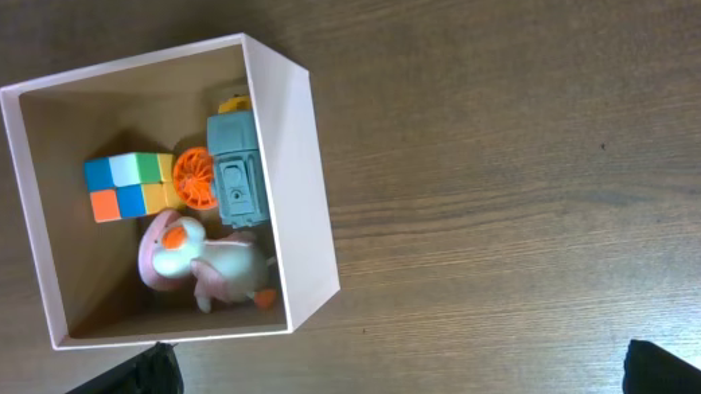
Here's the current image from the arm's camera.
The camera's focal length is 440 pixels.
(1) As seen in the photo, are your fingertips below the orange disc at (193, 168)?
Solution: yes
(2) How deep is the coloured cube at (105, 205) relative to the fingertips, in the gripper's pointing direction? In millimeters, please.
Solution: 244
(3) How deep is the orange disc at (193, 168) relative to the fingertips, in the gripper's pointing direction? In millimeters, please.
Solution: 265
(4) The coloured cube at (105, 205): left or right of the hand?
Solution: left
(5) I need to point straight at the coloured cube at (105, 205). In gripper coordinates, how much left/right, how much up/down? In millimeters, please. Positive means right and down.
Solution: (-230, 69)
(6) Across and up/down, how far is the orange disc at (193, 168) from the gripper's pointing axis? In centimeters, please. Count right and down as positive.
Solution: (-16.4, 4.6)
